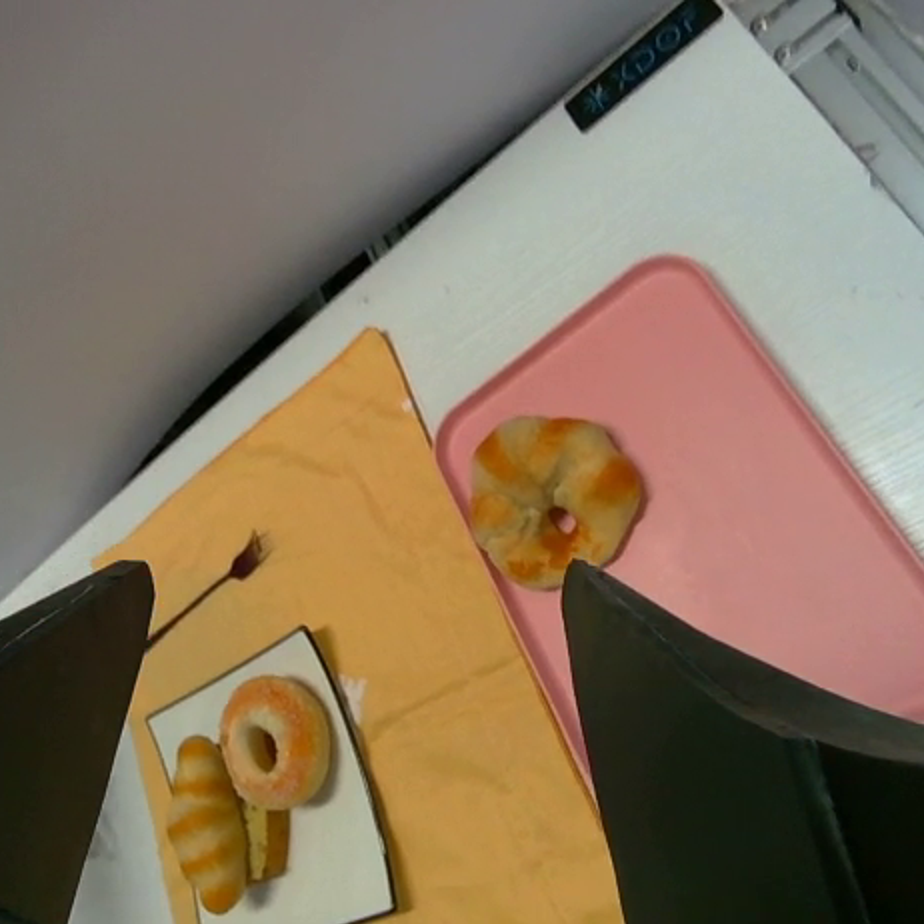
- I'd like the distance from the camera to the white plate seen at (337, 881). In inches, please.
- 22.9 in
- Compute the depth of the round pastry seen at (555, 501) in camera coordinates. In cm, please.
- 50.2 cm
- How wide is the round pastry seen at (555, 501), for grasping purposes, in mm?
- 106 mm
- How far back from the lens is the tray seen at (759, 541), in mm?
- 446 mm
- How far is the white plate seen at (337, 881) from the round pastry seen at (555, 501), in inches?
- 12.9 in
